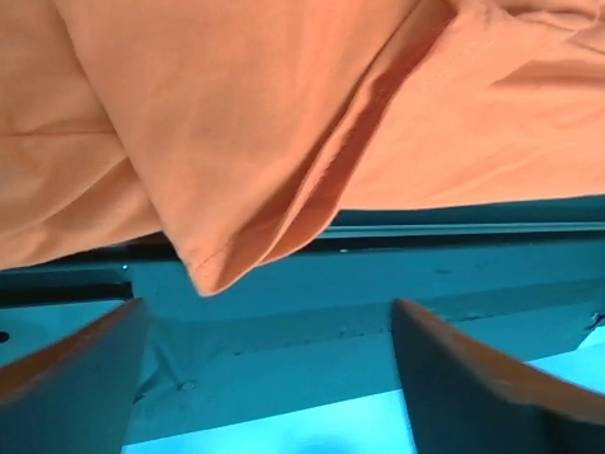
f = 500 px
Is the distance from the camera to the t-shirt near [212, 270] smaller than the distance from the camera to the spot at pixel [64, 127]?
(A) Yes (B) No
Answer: B
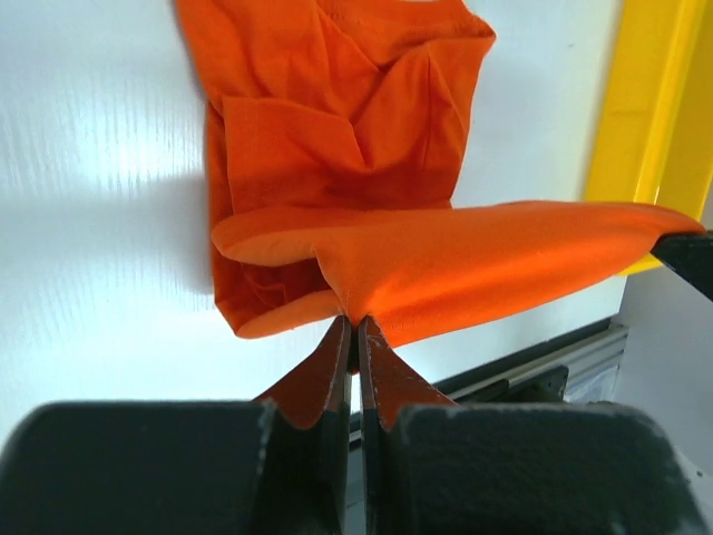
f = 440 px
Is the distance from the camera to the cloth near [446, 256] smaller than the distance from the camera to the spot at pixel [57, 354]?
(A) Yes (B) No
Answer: A
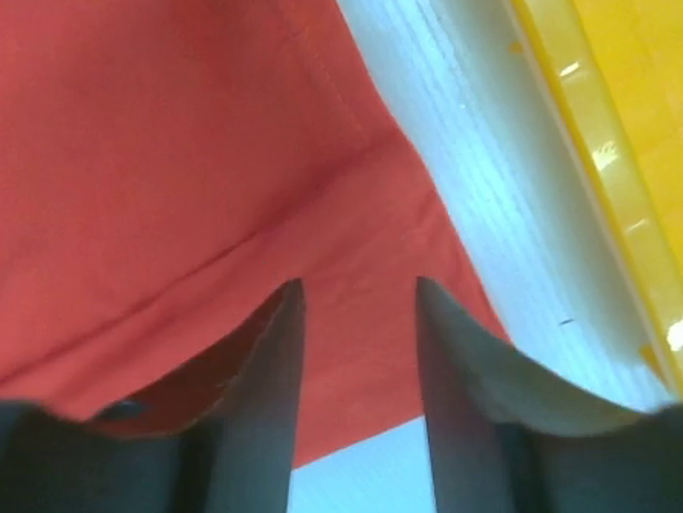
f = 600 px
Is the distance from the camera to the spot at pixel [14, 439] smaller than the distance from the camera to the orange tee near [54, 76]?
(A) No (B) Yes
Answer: B
